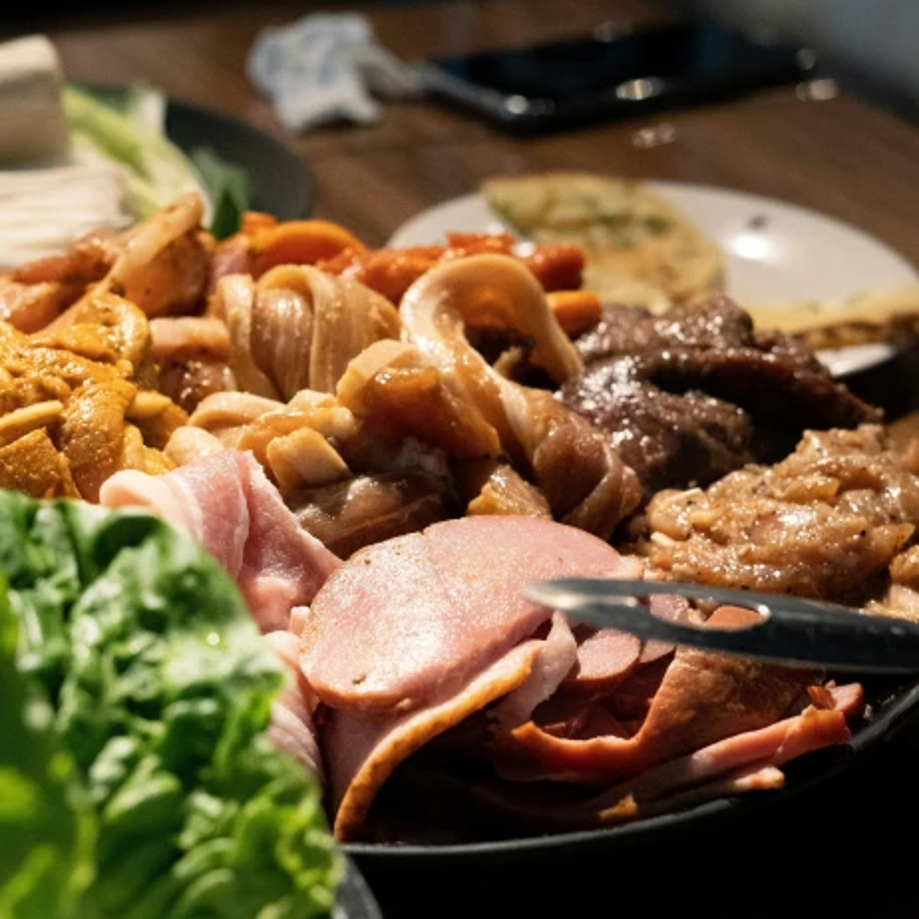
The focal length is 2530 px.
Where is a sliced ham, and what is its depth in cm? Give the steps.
Location: (436, 607)
Edges: (305, 671), (599, 540)
Size in pixels = √((599 - 305)² + (671 - 540)²) = 322 px
Real size ≈ 6.9 cm
Distance = focal length · real size / size in pixels = 2530 · 6.9 / 322 = 54.2 cm
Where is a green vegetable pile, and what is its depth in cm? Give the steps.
Location: (154, 154)
Edges: (62, 90), (241, 215)
Size in pixels = √((241 - 62)² + (215 - 90)²) = 218 px
Real size ≈ 7.2 cm
Distance = focal length · real size / size in pixels = 2530 · 7.2 / 218 = 83.6 cm
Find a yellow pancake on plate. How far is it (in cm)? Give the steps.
Location: (613, 235)
Edges: (484, 182), (723, 283)
Size in pixels = √((723 - 484)² + (283 - 182)²) = 259 px
Real size ≈ 8.4 cm
Distance = focal length · real size / size in pixels = 2530 · 8.4 / 259 = 82.1 cm
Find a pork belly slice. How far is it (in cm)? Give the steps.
Location: (235, 528)
Edges: (122, 472), (319, 587)
Size in pixels = √((319 - 122)² + (587 - 472)²) = 228 px
Real size ≈ 5.0 cm
Distance = focal length · real size / size in pixels = 2530 · 5.0 / 228 = 55.5 cm
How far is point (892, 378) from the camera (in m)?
0.734
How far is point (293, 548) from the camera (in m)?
0.562
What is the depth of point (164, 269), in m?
0.656
